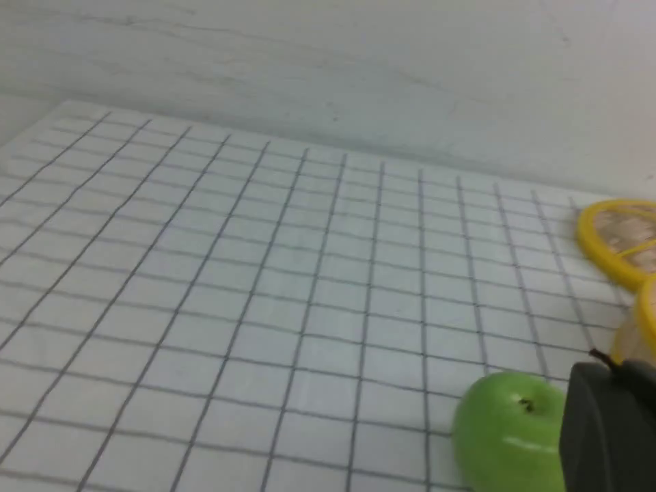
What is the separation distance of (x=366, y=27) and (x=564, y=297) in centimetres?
36.6

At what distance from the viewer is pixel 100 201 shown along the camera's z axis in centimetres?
60.0

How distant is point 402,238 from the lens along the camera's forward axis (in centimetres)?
62.2

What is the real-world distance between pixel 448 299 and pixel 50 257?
1.092 ft

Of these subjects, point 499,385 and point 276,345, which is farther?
point 276,345

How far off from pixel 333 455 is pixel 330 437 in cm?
1.4

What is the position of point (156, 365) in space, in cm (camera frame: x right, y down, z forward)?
(-11.7, 8.2, 43.0)

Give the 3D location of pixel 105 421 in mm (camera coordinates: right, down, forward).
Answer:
(-134, 106, 385)

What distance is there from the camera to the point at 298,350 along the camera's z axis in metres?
0.46

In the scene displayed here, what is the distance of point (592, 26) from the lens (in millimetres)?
667

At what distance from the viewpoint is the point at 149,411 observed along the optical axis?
0.40 m

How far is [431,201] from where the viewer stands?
2.293 ft

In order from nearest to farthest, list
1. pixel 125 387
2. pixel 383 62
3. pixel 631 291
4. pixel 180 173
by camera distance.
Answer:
pixel 125 387, pixel 631 291, pixel 180 173, pixel 383 62

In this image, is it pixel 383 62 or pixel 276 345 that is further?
pixel 383 62

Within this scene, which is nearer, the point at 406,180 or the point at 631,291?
the point at 631,291

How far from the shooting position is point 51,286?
1.593 ft

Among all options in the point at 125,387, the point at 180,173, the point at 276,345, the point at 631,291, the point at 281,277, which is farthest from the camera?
the point at 180,173

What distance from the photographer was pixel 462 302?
1.773 feet

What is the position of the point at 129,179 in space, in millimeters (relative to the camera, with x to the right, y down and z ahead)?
(-200, -67, 643)

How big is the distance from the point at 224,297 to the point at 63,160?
10.83 inches

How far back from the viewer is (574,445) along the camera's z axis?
106mm

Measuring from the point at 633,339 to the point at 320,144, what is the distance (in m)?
0.45

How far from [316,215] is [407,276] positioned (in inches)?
4.97
